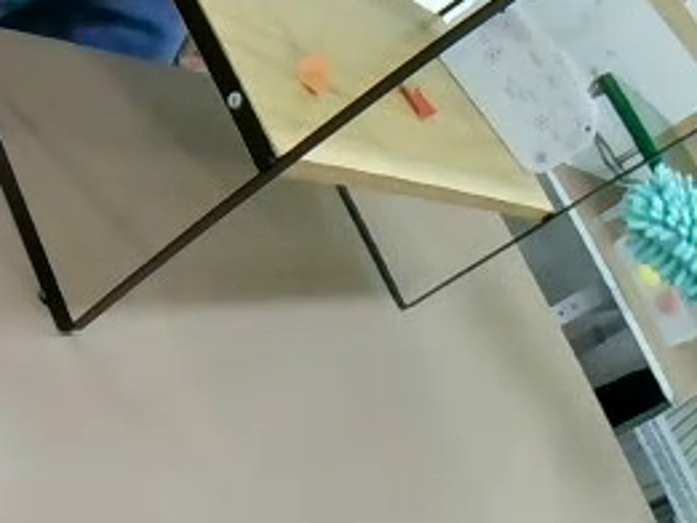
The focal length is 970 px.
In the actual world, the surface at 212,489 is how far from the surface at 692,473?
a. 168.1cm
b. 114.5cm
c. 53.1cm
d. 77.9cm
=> a. 168.1cm
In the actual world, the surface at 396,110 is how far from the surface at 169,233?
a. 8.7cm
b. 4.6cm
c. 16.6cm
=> c. 16.6cm
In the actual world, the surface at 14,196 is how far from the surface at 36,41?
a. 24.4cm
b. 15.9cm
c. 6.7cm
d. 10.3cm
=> b. 15.9cm
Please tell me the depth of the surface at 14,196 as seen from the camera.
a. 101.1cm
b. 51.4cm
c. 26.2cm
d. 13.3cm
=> b. 51.4cm
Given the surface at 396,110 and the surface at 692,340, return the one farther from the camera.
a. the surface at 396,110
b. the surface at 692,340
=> b. the surface at 692,340
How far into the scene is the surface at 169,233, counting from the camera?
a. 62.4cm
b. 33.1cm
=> a. 62.4cm
